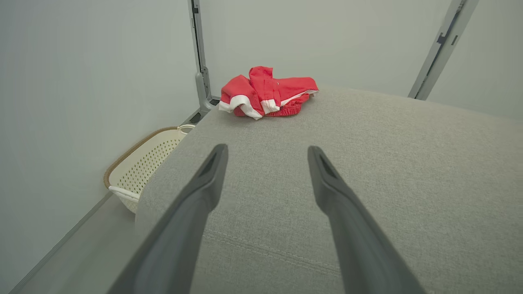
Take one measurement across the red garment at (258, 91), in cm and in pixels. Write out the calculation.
Physical size ≈ 16.3 cm
Edge pixels: (224, 85), (304, 101)
Size in the image = √((304 − 224)² + (101 − 85)²) = 82 px
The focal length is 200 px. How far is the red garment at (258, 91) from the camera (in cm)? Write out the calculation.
Depth = focal length × physical size ÷ size in the image = 200 × 16.3 ÷ 82 = 39.8 cm
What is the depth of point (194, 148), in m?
0.342
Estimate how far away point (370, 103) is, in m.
0.460
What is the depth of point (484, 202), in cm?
25.5
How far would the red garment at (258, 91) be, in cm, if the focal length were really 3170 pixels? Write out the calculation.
Depth = focal length × physical size ÷ size in the image = 3170 × 16.3 ÷ 82 = 630.1 cm
